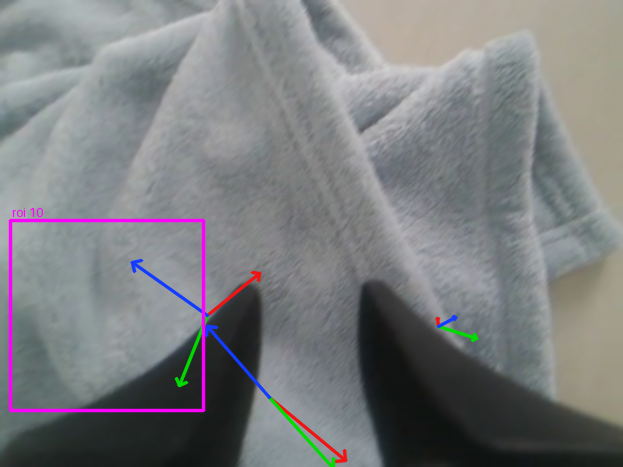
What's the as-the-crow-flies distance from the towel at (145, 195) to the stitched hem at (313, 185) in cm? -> 7.2 cm
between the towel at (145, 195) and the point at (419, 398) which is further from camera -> the towel at (145, 195)
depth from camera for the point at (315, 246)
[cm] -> 20.7 cm
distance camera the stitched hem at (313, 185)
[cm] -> 20.5 cm
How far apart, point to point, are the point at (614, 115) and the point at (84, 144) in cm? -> 25.5 cm
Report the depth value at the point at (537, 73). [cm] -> 21.2 cm
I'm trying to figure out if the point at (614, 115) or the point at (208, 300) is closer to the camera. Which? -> the point at (208, 300)
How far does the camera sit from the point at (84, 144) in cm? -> 21.0 cm
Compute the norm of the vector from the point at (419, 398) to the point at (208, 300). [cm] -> 15.1 cm
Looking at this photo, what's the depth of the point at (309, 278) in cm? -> 20.7 cm
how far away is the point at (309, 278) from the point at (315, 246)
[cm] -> 1.4 cm
